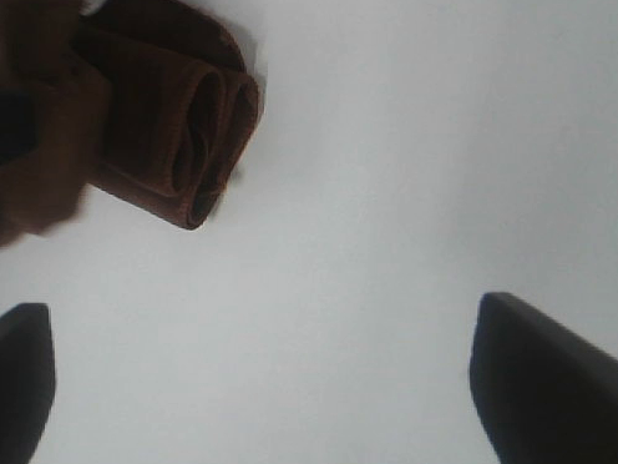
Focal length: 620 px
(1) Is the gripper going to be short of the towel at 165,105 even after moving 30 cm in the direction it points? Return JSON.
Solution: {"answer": false}
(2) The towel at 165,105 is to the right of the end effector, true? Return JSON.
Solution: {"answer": false}
